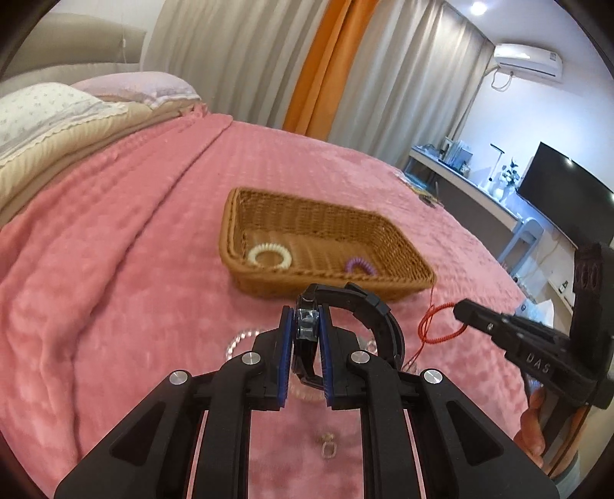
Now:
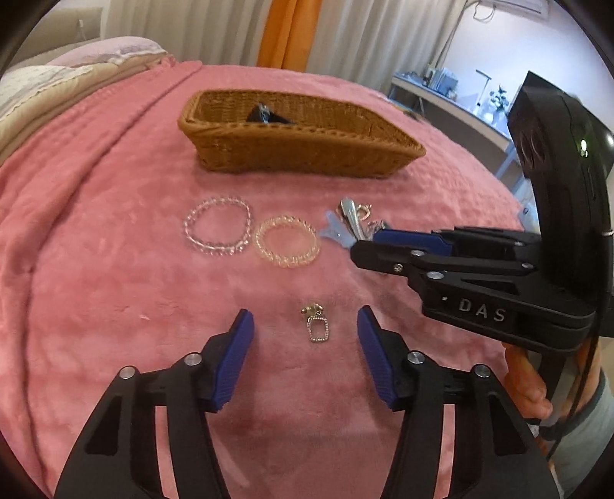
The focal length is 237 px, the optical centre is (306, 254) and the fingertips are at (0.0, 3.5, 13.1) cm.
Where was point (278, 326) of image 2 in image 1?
[298, 445]
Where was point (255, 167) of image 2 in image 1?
[285, 296]
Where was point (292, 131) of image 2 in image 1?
[324, 279]
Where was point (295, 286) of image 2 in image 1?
[314, 417]
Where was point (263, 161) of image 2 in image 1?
[293, 291]
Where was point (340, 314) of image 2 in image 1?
[346, 439]
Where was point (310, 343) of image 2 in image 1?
[322, 459]
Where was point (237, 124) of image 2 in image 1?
[277, 268]
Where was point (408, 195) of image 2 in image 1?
[413, 319]
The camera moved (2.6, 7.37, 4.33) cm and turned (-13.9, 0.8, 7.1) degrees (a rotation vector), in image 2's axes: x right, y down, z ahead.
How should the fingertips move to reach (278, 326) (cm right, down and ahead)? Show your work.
Same point in image 1: (298, 445)
Lens distortion: too large to triangulate
Depth by eye ≈ 13.1 cm
Right of the camera = (x − centre x) × depth ÷ focal length = (278 − 306) × 13.1 ÷ 237 = -1.5 cm
Down from the camera = (y − centre y) × depth ÷ focal length = (326 − 254) × 13.1 ÷ 237 = 4.0 cm
Offset = (right, down, depth) − fingertips = (-1.5, 4.0, 13.1) − (0.0, 3.5, 13.1) = (-1.5, 0.5, 0.0) cm
Is that point where the fingertips would close? yes
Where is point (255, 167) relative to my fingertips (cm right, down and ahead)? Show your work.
Same point in image 1: (285, 296)
Lens distortion: too large to triangulate
Depth by eye ≈ 22.7 cm
Right of the camera ≈ -5.3 cm
Down from the camera ≈ -8.9 cm
Offset = (right, down, depth) − fingertips = (-5.3, -8.9, 22.7) − (0.0, 3.5, 13.1) = (-5.3, -12.4, 9.6) cm
Is that point where the fingertips would close? no
